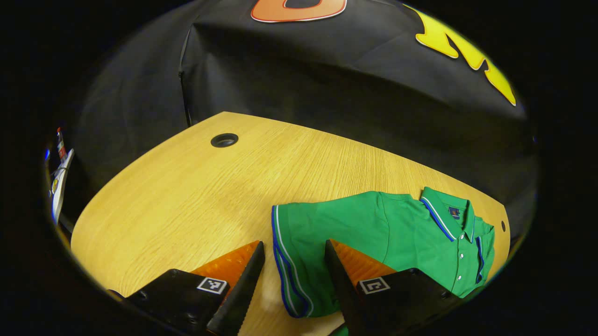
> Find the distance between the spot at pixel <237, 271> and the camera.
around 73 mm
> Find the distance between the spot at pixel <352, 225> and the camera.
around 155 mm
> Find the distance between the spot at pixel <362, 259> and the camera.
around 89 mm
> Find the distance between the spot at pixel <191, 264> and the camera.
around 93 mm
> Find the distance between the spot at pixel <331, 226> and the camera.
around 153 mm
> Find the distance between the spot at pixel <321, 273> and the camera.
around 107 mm
